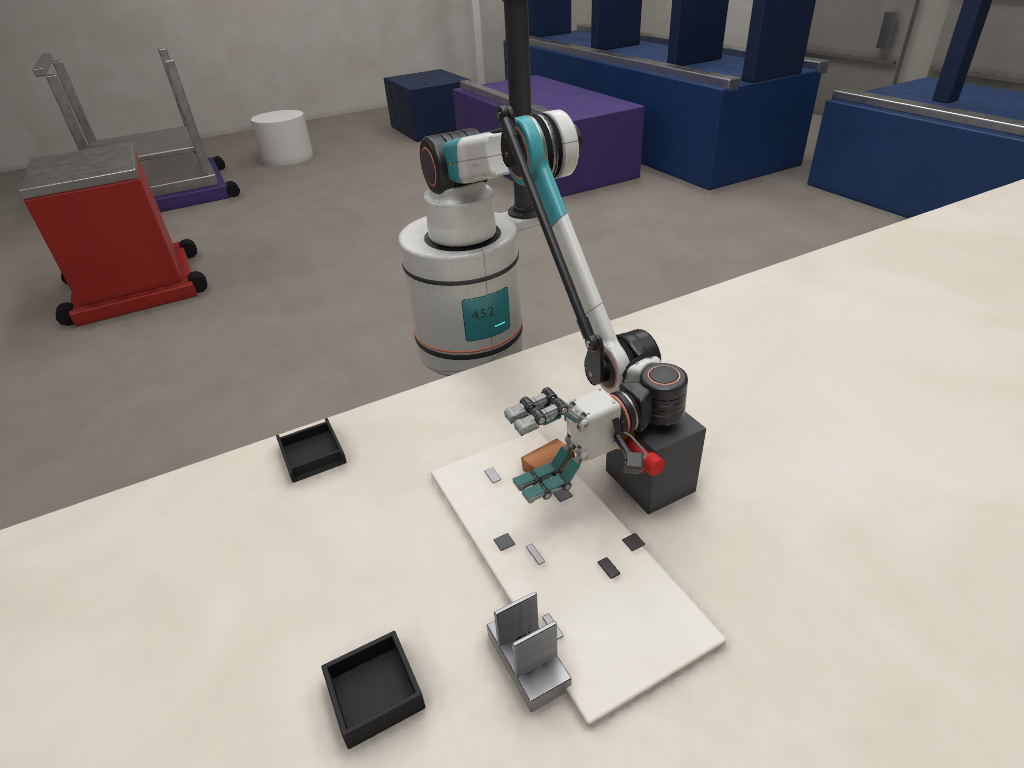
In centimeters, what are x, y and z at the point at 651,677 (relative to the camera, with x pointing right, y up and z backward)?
(17.5, -36.8, -78.3)

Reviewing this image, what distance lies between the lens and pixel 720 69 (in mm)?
4431

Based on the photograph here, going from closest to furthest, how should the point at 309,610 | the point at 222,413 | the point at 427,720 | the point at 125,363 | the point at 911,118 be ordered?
1. the point at 427,720
2. the point at 309,610
3. the point at 222,413
4. the point at 125,363
5. the point at 911,118

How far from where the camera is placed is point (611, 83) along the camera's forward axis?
191.81 inches

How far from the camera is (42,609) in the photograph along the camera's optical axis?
0.928 metres

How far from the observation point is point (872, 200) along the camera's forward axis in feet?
12.885

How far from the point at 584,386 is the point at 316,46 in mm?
6472

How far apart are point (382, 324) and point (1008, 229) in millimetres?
2446

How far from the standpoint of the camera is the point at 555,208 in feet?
3.281

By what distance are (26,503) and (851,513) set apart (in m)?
2.583

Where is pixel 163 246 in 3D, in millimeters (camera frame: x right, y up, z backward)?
(-1833, 723, -3289)

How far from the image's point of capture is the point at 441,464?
1.133 meters

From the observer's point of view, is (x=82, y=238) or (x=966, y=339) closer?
(x=966, y=339)

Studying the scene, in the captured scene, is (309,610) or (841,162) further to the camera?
(841,162)

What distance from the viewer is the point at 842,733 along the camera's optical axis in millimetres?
729

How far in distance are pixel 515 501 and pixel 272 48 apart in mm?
6666

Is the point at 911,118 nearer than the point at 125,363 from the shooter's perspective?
No

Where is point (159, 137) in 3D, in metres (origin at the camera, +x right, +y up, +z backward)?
(-2.705, 1.892, -4.798)

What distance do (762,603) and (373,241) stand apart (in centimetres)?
351.2

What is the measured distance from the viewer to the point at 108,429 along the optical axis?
2537 mm

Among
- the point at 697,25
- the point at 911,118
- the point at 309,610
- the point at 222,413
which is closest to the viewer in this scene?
the point at 309,610

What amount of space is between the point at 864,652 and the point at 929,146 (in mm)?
3724

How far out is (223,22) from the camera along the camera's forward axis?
589.1 cm
